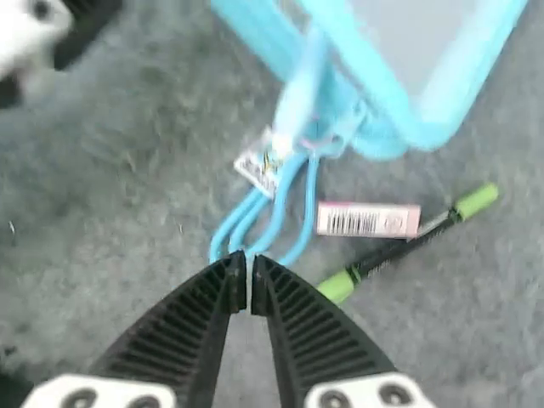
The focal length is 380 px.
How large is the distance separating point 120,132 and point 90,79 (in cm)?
3.1

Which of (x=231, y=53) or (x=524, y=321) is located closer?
(x=231, y=53)

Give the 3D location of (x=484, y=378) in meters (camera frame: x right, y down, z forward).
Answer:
(0.136, 0.115, 0.254)

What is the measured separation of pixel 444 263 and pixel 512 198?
5.7cm

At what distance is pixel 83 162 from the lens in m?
0.212

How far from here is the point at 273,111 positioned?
0.215 metres

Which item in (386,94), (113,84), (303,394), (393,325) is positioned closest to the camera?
(303,394)

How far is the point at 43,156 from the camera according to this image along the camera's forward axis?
0.688 feet

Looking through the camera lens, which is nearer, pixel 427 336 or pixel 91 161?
pixel 91 161

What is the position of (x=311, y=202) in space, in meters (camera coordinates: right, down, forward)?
(0.018, -0.001, 0.222)

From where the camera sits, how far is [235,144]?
0.216 meters

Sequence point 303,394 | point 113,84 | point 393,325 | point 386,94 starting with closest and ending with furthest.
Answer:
point 303,394 → point 386,94 → point 113,84 → point 393,325

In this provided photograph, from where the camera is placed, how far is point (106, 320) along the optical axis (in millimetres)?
228

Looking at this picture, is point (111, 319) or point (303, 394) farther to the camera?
point (111, 319)

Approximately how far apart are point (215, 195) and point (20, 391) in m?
0.162

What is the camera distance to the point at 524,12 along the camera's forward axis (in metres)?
0.219

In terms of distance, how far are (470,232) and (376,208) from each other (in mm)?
67

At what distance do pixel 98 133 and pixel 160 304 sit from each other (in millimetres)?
140

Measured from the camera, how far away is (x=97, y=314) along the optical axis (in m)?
0.227

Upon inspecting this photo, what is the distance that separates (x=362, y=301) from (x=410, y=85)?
131 mm

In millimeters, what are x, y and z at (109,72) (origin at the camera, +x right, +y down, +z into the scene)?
(-91, -70, 204)

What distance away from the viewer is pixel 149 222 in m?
0.220

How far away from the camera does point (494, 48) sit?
207mm
